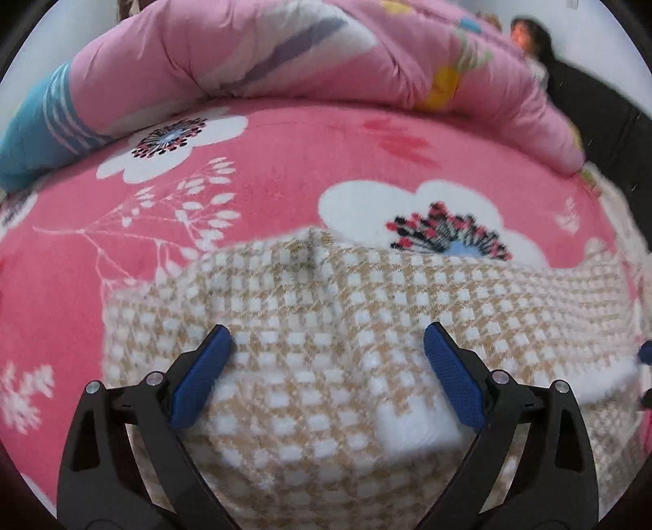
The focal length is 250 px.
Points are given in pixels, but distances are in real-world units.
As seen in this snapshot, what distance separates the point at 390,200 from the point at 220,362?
19.1cm

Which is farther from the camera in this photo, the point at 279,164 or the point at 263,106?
the point at 263,106

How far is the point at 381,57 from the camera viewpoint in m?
0.301

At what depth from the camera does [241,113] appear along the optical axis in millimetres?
330

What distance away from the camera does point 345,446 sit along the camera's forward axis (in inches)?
3.07

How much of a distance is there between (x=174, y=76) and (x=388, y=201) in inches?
15.57

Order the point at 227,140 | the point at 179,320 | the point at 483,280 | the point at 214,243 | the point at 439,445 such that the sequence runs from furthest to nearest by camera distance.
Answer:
the point at 227,140
the point at 214,243
the point at 483,280
the point at 179,320
the point at 439,445

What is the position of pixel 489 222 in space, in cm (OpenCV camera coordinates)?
(17.0, -3.9, 22.3)

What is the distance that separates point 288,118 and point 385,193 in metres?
0.200

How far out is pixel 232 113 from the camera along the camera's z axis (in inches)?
13.19

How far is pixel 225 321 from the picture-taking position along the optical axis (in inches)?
4.49

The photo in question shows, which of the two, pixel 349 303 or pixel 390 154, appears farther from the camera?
pixel 390 154

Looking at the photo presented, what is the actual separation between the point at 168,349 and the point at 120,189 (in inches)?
9.85

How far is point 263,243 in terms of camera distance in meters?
0.140

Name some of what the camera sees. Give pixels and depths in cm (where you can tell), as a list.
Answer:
- blue striped pillow (41,126)
- garment (326,318): 11.7 cm
- rolled pink quilt (285,53): 29.3 cm

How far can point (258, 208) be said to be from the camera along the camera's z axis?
20.2 centimetres

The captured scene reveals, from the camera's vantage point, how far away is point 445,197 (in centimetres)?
23.7

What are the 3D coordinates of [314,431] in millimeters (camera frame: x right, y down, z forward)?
(-5, 69, 83)
